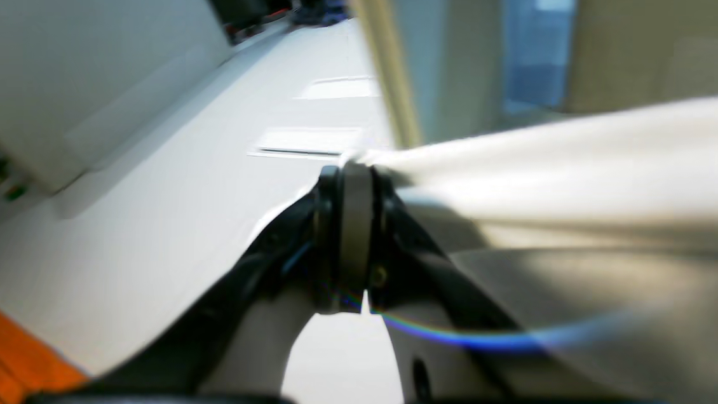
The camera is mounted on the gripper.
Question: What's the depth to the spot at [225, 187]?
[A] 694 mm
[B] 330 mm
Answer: A

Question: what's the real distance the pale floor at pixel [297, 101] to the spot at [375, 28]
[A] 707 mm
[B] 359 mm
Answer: A

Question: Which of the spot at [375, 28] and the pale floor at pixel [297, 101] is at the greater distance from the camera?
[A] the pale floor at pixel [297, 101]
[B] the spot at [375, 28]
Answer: A

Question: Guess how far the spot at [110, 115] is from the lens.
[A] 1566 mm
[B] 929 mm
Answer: B

